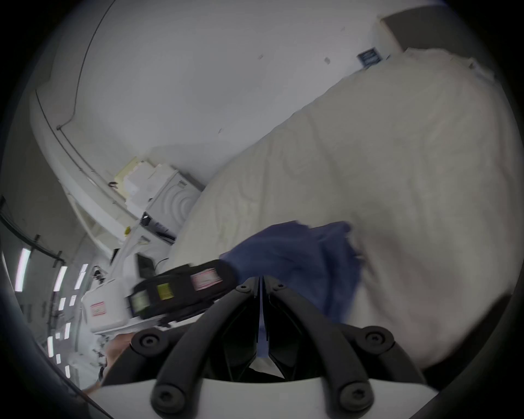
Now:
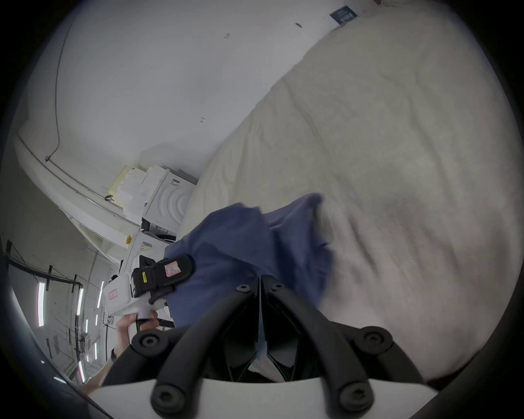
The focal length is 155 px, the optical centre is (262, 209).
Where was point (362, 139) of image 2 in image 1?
[372, 189]
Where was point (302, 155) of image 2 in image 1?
[325, 191]
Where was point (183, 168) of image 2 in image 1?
[192, 173]
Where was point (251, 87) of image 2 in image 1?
[273, 110]
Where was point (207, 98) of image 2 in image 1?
[230, 111]
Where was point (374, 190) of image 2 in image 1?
[375, 226]
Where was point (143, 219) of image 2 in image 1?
[145, 214]
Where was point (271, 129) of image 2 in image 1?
[295, 160]
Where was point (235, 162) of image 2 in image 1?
[254, 181]
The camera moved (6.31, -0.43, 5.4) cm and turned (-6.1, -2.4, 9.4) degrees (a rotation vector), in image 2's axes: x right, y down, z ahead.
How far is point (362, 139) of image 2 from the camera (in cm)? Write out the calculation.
In image 1: (372, 189)
Lens distortion: too large to triangulate
Depth by eye ≈ 14.0 cm
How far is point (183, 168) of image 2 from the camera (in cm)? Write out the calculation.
In image 1: (192, 173)
Lens distortion: too large to triangulate
Depth by eye ≈ 145.5 cm
